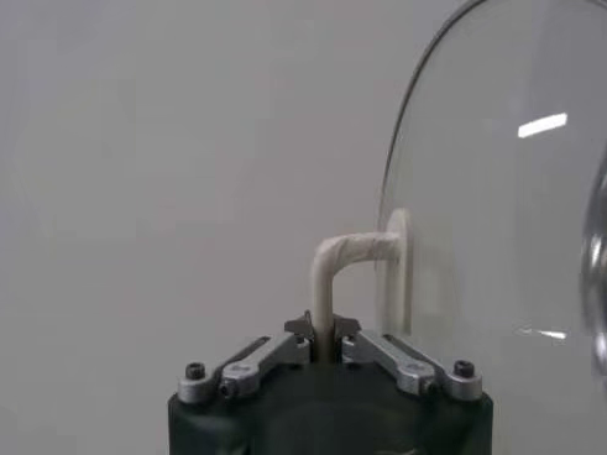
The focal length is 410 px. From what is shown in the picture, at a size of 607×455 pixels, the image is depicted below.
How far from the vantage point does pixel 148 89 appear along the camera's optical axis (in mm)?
514

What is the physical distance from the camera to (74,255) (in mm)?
516

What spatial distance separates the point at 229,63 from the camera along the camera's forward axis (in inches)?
19.51

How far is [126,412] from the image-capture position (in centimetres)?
47.7

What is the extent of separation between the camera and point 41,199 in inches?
21.03

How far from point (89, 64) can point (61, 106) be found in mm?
68

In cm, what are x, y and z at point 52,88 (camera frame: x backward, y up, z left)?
(-54.2, 18.8, 34.1)

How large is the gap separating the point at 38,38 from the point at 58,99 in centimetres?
9.9

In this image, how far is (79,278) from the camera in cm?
51.3

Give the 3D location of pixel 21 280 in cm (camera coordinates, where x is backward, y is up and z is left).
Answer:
(-52.9, -7.0, 37.5)

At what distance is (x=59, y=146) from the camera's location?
53.0 cm

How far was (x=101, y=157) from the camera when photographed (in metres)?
0.518

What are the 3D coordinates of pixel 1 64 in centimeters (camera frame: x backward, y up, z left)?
(-56.0, 22.9, 42.6)

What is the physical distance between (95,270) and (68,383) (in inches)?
5.71

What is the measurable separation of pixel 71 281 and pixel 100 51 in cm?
30.6

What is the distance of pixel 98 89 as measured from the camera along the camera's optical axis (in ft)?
1.733
